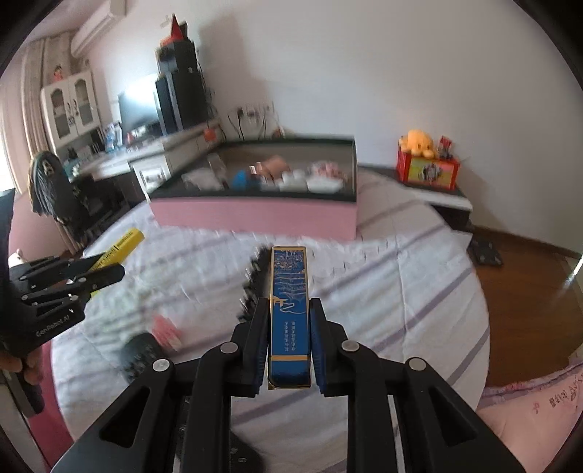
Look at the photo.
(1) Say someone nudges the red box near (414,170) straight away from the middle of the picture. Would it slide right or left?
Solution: right
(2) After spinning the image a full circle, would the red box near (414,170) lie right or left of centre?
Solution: right
